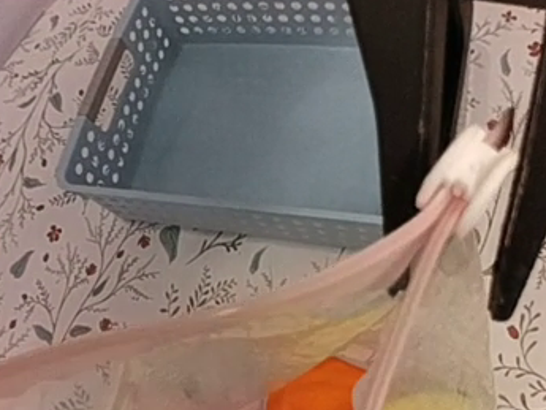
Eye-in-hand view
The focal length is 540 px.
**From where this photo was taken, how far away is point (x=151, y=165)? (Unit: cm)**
Around 48.0cm.

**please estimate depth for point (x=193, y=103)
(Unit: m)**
Around 0.496m.

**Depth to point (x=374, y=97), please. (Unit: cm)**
Around 8.3cm.

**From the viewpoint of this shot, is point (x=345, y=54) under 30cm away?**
No.

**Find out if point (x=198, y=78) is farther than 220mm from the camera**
Yes.

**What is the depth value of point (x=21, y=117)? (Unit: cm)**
Around 55.5cm.

